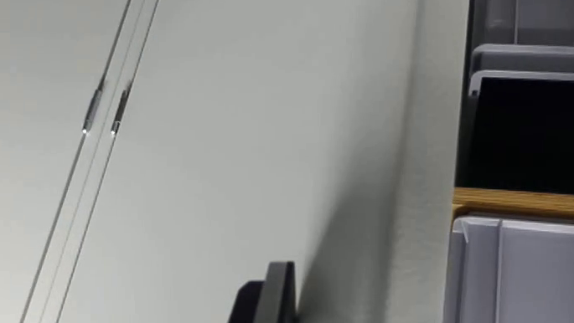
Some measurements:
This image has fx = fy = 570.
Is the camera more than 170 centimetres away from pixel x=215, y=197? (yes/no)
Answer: No
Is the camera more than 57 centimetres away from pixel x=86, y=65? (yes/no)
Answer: Yes
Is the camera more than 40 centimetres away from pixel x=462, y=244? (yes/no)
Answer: Yes
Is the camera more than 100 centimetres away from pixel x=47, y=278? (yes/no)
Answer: No
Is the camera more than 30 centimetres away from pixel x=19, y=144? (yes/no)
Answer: Yes
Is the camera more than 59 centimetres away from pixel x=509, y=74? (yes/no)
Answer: Yes
